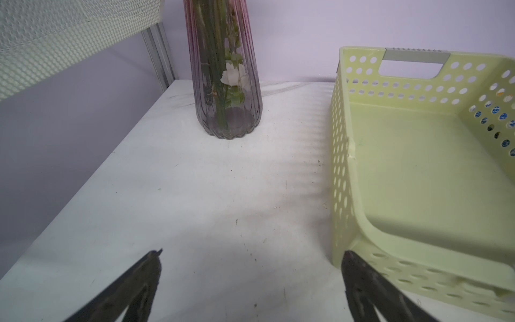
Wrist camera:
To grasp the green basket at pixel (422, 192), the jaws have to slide right.
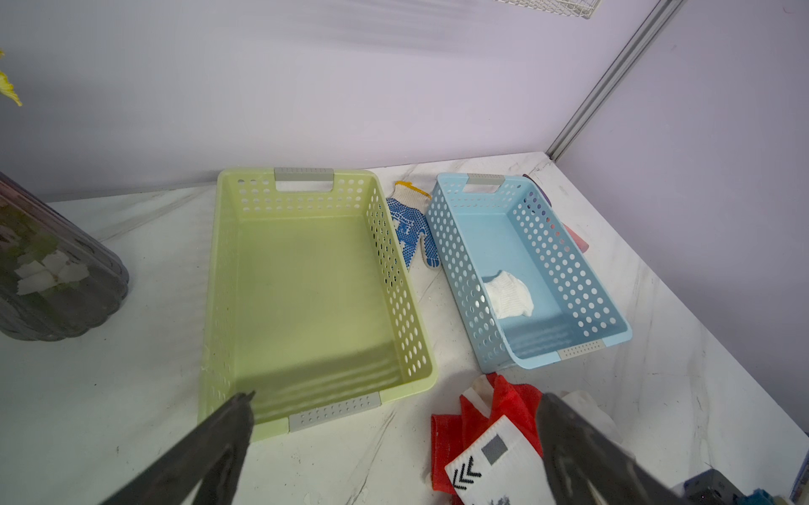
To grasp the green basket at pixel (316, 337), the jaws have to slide left.
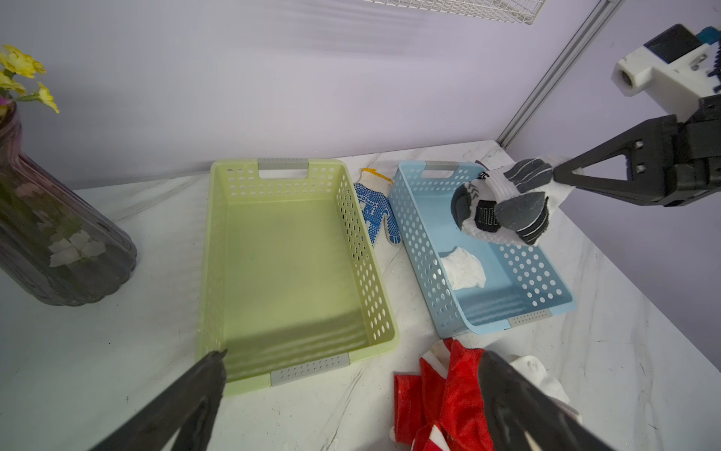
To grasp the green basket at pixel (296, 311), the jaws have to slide left.
